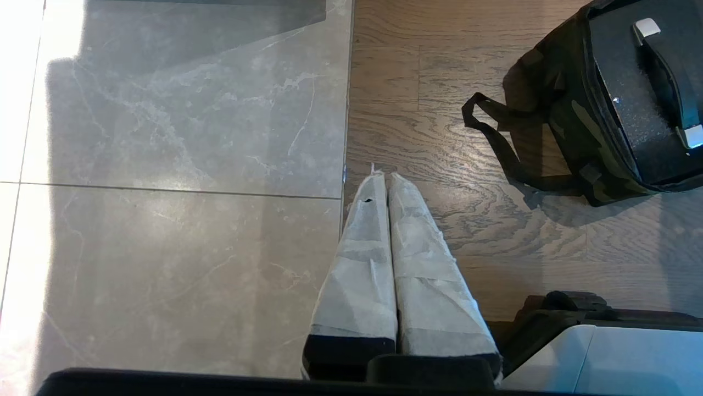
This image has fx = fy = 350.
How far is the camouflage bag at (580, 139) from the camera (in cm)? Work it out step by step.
True size ≈ 28.2 cm
Opposite edges: (541, 41), (606, 203)
Size in pixels = sqrt((606 - 541)^2 + (203 - 41)^2) = 175 px
Distance = focal length * true size / size in pixels = 350 * 28.2 / 175 = 56.4 cm
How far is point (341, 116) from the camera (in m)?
0.625
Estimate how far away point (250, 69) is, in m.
0.632
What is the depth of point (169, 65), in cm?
63.2
